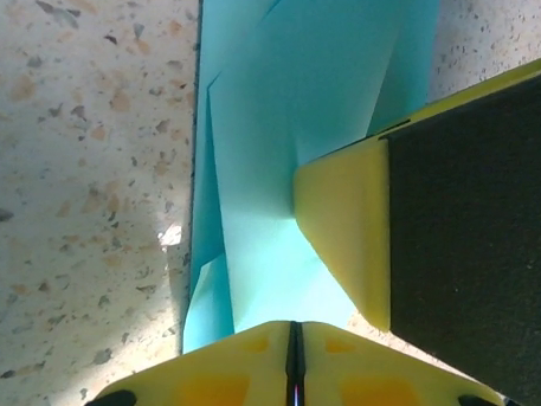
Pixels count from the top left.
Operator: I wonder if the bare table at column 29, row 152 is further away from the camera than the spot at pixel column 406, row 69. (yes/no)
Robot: No
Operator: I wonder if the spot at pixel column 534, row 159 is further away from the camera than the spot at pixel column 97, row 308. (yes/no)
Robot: No
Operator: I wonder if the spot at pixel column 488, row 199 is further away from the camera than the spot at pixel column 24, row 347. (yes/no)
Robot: No
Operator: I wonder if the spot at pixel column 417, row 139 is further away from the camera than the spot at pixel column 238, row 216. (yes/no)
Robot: No
